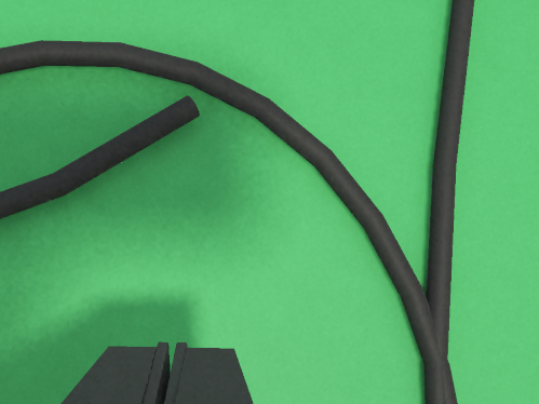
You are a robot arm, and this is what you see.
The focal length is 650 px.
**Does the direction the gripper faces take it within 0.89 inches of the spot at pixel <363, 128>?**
nope

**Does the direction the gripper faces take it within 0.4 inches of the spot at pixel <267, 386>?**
nope

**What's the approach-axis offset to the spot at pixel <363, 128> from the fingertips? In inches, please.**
2.1 inches

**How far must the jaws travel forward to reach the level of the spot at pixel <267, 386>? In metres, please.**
0.024 metres

